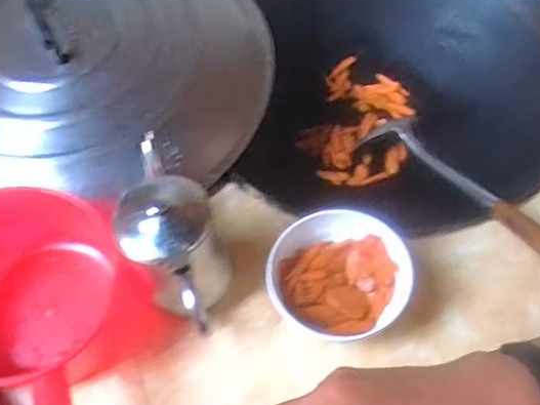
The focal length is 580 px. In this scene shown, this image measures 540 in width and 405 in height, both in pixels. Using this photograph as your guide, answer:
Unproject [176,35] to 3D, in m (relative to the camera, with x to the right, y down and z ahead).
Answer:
(-0.106, -0.189, 0.752)

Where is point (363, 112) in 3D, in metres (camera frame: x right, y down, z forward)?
(0.150, -0.134, 0.944)

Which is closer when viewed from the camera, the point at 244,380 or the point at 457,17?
the point at 244,380

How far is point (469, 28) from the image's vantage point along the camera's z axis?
91.5 centimetres

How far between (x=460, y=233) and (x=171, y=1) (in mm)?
447

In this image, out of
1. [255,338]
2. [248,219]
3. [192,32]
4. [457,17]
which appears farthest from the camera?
[457,17]

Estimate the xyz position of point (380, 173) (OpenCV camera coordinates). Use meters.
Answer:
(0.165, -0.037, 0.864)

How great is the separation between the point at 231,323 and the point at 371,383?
0.351m

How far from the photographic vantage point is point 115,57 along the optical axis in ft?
2.420

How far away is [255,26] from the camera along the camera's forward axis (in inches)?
31.12

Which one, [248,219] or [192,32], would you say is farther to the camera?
[192,32]

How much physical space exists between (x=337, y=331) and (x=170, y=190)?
0.682ft

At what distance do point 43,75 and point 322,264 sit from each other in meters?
0.402

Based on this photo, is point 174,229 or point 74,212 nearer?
point 174,229

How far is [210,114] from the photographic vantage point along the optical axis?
2.354 feet

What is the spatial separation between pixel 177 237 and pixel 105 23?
34.5 cm

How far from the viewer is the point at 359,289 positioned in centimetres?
59.5

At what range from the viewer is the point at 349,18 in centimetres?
100.5

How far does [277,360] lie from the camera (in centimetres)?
58.5

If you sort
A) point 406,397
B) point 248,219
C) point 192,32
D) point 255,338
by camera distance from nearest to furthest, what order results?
1. point 406,397
2. point 255,338
3. point 248,219
4. point 192,32

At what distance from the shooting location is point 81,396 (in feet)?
1.916

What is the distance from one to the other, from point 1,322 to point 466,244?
508 millimetres

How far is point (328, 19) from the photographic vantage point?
39.87 inches
